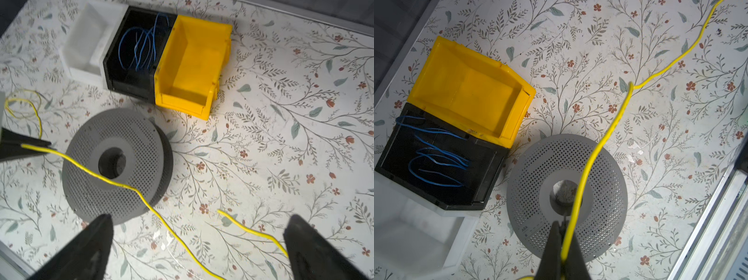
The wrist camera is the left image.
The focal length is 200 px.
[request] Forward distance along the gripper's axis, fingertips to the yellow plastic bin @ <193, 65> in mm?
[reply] 401
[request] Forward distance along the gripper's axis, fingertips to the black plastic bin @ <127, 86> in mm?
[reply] 346
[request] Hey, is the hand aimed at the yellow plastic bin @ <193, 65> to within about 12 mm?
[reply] no
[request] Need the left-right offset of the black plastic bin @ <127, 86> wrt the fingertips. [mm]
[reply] left 153
